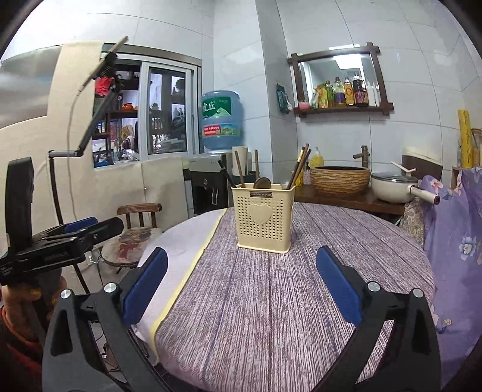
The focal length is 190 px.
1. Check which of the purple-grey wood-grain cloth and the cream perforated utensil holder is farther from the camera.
the cream perforated utensil holder
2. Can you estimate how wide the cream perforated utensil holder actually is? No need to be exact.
13 cm
